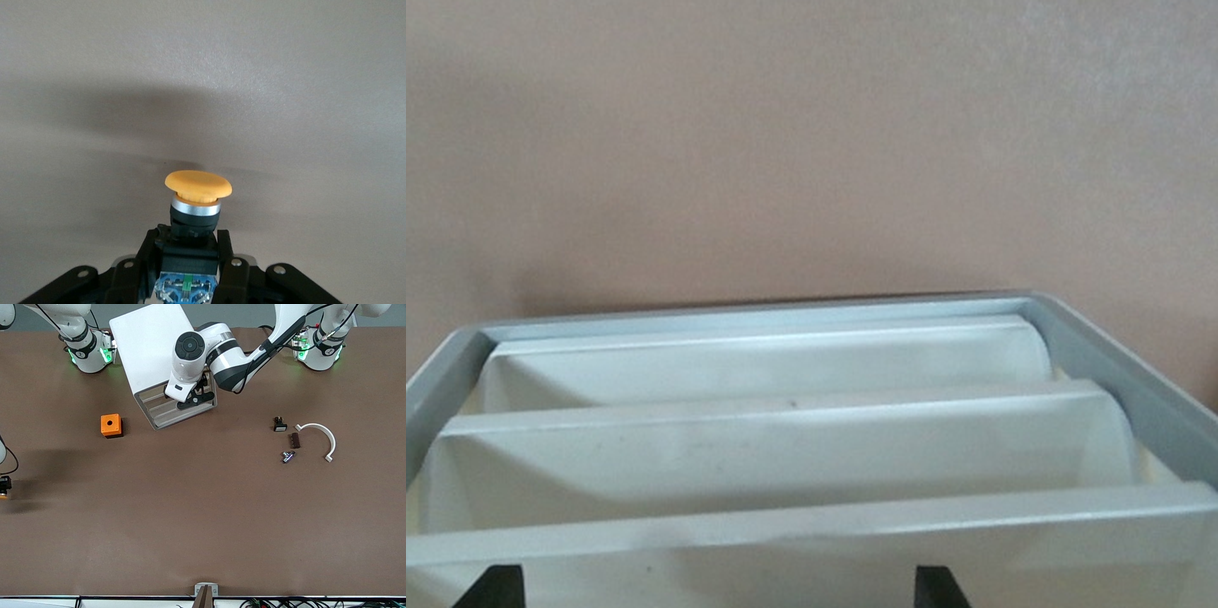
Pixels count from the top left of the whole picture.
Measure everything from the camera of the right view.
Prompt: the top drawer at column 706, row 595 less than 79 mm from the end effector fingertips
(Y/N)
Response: Y

